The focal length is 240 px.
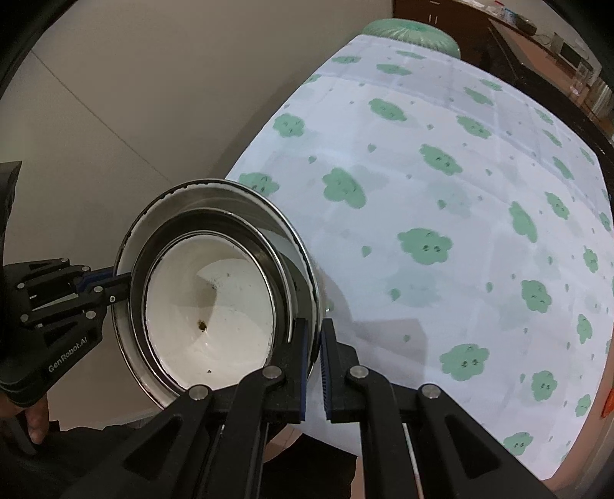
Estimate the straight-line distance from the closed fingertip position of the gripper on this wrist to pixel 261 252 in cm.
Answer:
5.2

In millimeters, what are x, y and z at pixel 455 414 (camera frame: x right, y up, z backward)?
(45, -46, -51)

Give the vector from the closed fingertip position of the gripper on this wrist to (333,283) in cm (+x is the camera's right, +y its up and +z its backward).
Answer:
(2.5, 1.5, -13.4)

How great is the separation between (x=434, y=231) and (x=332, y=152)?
0.575 ft

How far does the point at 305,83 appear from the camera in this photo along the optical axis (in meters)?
0.363

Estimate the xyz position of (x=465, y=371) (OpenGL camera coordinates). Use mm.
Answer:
(181, -124, -209)

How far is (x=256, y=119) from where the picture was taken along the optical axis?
0.654 m

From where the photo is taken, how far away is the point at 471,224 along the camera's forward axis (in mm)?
248

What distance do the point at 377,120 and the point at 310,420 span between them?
0.421 m

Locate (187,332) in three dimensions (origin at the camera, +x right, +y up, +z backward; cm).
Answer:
(-9.8, -5.5, -16.6)

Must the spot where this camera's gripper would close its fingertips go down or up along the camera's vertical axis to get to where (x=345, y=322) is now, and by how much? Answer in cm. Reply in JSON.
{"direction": "down", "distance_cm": 2.6}

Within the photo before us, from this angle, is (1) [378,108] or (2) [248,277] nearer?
(2) [248,277]

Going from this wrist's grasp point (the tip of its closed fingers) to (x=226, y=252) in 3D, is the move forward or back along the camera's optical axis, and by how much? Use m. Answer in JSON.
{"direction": "forward", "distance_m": 0.025}

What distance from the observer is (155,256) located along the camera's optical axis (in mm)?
143

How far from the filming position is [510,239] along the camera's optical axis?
0.761 feet

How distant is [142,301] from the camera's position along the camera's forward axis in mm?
143

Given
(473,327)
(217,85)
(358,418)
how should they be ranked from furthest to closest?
1. (217,85)
2. (473,327)
3. (358,418)

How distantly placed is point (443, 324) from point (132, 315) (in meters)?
0.300

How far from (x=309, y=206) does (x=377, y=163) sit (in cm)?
11.3

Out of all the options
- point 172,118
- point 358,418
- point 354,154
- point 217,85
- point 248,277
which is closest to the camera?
point 358,418

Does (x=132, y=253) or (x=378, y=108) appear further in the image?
(x=378, y=108)

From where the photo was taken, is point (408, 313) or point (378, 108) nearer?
point (408, 313)

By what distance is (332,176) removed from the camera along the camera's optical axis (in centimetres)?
29.7

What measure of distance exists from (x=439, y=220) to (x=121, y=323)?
34.5 cm

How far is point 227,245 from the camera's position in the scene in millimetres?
141

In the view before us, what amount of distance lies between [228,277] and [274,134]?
0.272m

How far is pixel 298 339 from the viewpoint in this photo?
99 mm
